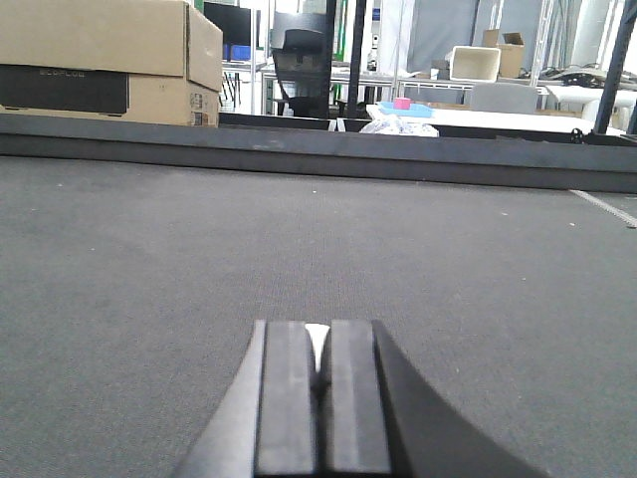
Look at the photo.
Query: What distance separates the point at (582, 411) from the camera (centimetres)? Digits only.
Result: 34.1
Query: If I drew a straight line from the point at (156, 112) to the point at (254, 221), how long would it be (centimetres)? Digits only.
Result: 41.4
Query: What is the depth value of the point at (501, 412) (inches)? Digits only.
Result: 13.6
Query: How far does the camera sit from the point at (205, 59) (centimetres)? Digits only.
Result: 107.6
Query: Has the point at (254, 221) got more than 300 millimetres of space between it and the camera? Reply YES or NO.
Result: YES
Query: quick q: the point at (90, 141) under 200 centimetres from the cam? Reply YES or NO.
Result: YES
